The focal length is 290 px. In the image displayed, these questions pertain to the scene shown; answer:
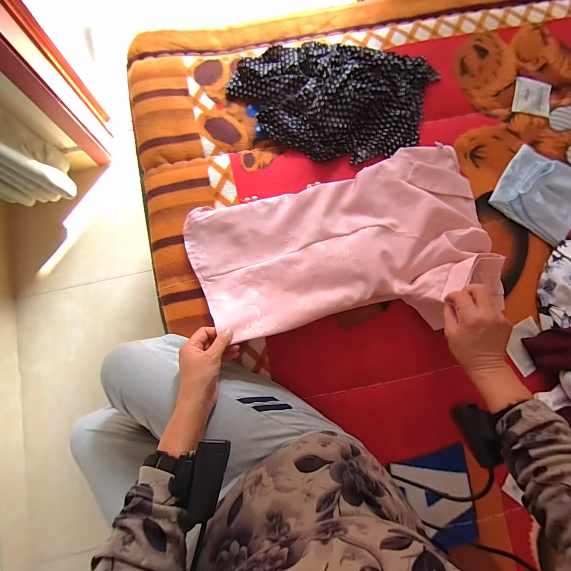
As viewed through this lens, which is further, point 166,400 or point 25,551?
point 25,551

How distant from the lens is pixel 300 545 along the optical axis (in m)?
0.21

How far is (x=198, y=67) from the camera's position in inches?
22.92

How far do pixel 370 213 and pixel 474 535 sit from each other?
1.747 feet

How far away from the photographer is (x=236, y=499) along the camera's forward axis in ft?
1.03

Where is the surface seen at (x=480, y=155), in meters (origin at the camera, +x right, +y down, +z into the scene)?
(0.380, -0.253, 0.561)

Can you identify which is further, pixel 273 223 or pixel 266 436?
pixel 273 223

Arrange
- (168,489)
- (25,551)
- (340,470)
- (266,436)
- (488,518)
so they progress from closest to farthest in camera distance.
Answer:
1. (168,489)
2. (340,470)
3. (266,436)
4. (488,518)
5. (25,551)

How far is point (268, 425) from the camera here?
380 mm

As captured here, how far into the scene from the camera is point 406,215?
0.50 metres

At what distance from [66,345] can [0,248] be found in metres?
0.38

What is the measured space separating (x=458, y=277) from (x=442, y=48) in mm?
500

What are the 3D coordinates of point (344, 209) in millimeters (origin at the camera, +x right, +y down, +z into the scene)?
(105, -136, 518)

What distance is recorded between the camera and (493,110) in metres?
0.58

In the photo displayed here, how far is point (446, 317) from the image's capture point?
1.402 ft

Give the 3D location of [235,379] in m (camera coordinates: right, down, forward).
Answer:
(-0.077, 0.143, 0.439)

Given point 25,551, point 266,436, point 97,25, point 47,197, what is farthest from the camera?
point 97,25

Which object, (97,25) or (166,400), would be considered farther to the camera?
(97,25)

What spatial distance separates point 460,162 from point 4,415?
1.28 metres

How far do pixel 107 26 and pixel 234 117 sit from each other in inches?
47.68

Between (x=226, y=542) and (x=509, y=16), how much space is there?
102.7 cm

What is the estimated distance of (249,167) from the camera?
0.54 m

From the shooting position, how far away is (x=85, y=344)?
90.3cm
